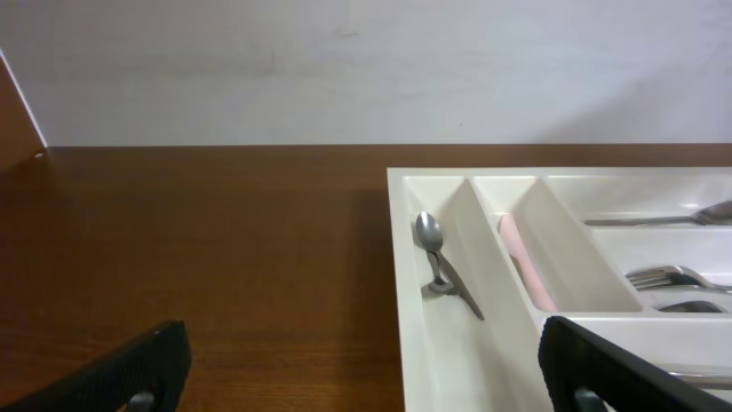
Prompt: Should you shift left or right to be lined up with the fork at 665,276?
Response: Confirmed: right.

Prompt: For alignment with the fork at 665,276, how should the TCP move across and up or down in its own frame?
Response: The gripper should go 10.5 inches to the right and 5.0 inches down.

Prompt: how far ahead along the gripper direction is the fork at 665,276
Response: The fork at 665,276 is 7.8 inches ahead.

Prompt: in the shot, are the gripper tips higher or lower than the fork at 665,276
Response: The gripper tips are lower in the shot.

